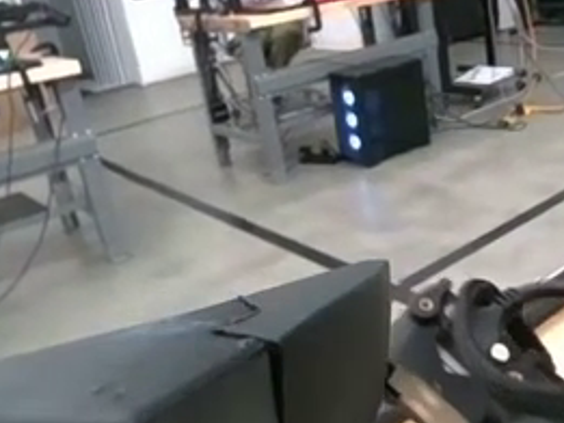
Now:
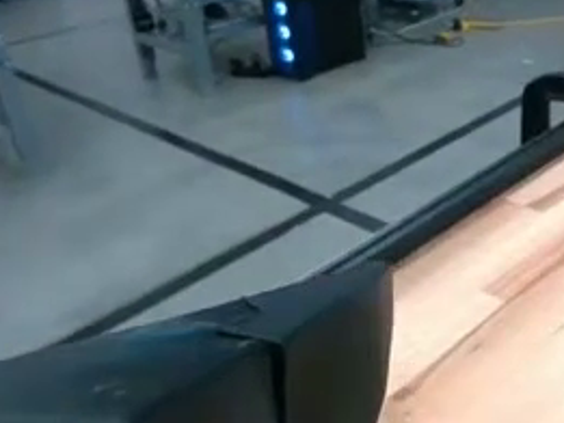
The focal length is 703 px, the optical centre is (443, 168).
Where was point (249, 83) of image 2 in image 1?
[318, 169]
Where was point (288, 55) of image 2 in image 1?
[355, 141]
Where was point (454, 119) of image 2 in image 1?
[519, 203]
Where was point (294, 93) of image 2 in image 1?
[362, 179]
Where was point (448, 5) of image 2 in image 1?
[510, 90]
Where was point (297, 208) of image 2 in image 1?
hidden
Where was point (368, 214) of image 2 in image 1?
hidden
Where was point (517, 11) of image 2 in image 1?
out of view
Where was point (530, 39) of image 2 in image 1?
out of view
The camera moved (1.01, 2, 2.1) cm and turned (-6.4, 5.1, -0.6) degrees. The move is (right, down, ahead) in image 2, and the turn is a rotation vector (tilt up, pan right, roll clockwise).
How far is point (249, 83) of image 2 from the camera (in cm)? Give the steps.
Match in image 1: (318, 169)
Lens distortion: small
Without the rotation = (318, 169) rotated by (6.4, -5.1, 0.6) degrees = (252, 88)
Parallax in y = 88 - 83 = 5 px, too small to triangulate
Depth ~ 349.1 cm
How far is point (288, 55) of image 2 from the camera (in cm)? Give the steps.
Match in image 1: (355, 141)
Lens distortion: small
Without the rotation = (355, 141) rotated by (6.4, -5.1, 0.6) degrees = (290, 59)
Parallax in y = 59 - 55 = 4 px, too small to triangulate
Depth ~ 342.8 cm
